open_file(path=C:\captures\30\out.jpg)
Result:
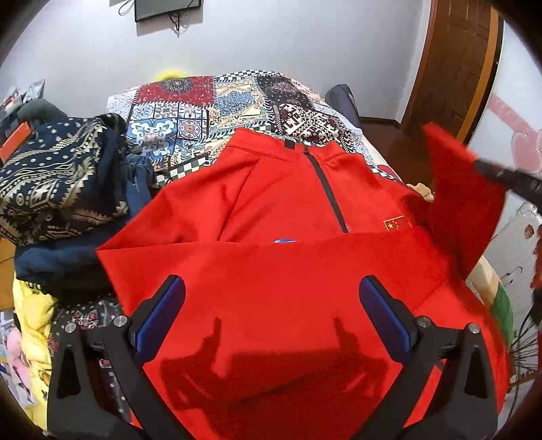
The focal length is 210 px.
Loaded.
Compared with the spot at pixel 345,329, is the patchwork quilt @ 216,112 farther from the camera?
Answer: yes
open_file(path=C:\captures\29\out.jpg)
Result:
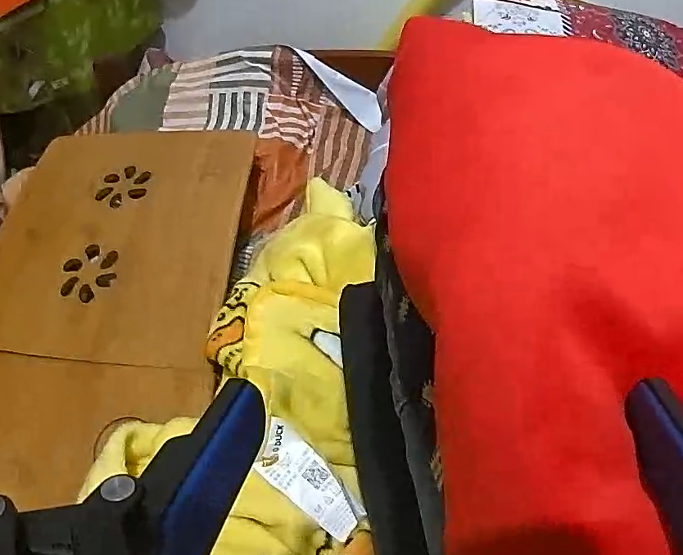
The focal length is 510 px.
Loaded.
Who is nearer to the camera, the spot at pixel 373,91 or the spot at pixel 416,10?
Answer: the spot at pixel 373,91
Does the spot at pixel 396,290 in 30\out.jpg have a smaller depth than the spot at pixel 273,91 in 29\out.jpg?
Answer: yes
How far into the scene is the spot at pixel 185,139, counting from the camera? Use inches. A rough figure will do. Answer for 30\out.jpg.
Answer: 19 in
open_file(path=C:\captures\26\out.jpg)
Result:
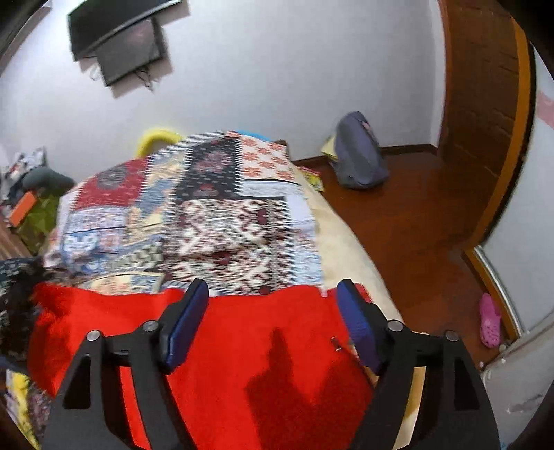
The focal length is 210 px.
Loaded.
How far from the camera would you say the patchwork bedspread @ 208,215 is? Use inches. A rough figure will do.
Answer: 16 in
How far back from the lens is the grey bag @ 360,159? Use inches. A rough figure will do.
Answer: 45 in
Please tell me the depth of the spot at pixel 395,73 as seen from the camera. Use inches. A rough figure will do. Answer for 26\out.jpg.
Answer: 39 in
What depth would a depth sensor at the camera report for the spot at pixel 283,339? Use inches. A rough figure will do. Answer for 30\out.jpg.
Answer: 6 in
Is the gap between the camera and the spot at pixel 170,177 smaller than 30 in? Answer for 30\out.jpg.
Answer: yes
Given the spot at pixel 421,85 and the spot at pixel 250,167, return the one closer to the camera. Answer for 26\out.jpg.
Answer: the spot at pixel 250,167
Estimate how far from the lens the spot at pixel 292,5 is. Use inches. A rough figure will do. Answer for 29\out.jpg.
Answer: 51 in
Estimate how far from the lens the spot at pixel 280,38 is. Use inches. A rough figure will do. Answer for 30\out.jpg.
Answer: 40 in
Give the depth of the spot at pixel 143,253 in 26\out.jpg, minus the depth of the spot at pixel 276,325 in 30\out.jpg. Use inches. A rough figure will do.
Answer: 8 in
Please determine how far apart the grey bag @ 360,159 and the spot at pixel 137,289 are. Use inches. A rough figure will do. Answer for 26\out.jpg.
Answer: 49 in
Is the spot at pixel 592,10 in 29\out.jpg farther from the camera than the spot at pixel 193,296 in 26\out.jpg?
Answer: yes
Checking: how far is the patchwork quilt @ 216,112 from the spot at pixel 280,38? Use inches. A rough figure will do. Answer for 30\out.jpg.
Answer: 41 in
